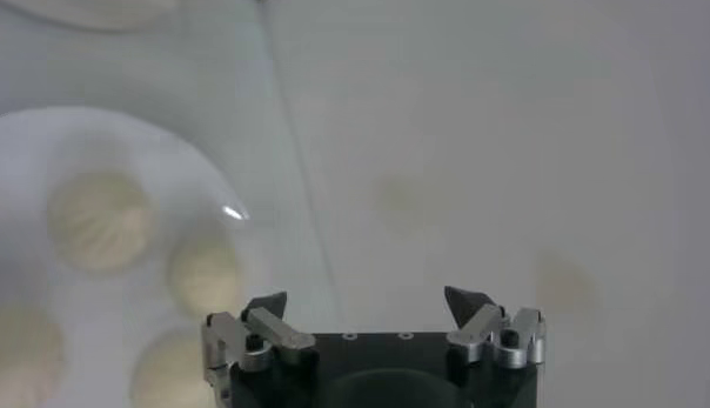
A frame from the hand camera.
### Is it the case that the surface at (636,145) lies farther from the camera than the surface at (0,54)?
Yes.

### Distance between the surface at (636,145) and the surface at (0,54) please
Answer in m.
Approximately 0.593 m.

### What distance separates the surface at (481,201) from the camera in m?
Approximately 0.493 m.

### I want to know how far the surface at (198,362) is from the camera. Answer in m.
Approximately 0.373 m.

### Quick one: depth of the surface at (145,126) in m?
Approximately 0.365 m.

